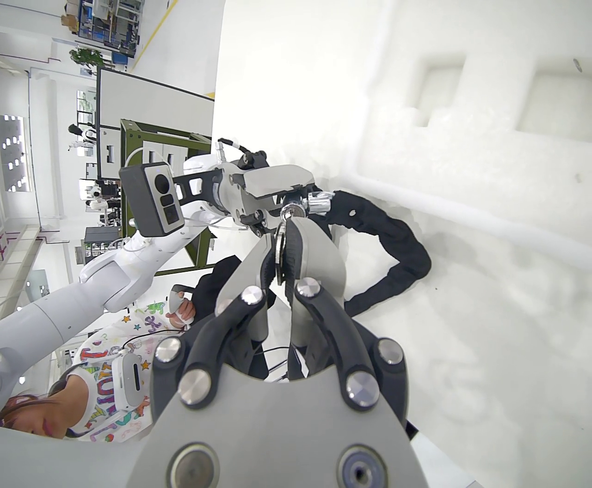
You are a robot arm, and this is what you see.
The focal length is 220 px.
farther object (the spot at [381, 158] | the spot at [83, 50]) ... the spot at [83, 50]
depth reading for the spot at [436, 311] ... 8.9 inches
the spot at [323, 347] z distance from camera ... 3.1 inches
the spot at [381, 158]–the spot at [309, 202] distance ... 3.6 inches
